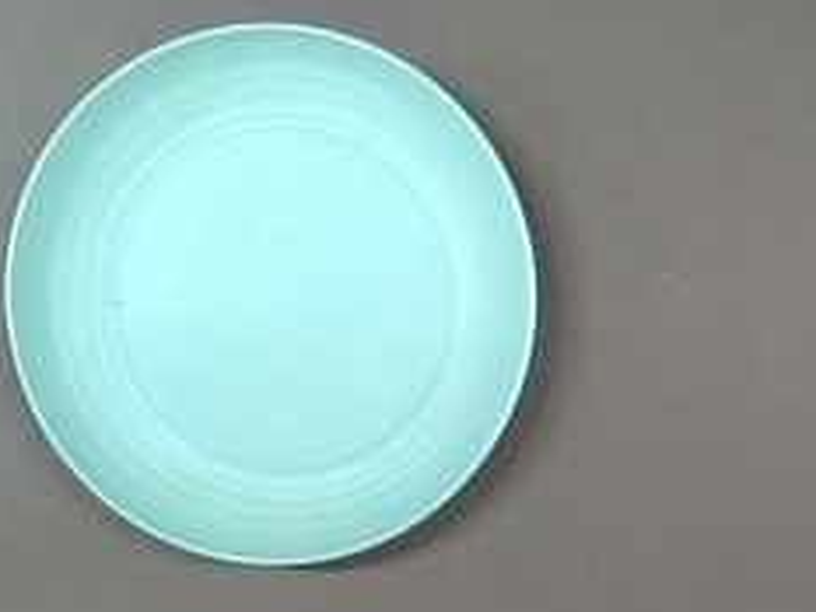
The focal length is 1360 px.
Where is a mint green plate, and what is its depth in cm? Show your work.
Pixel: (264, 260)
Opposite edges: (269, 26), (269, 564)
Size in the image = 564 - 26 = 538 px
Real size ≈ 23.0 cm
Depth = focal length · real size / size in the image = 1360 · 23.0 / 538 = 58.1 cm
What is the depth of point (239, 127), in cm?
58.2
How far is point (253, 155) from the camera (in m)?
0.584
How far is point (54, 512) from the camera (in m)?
0.609
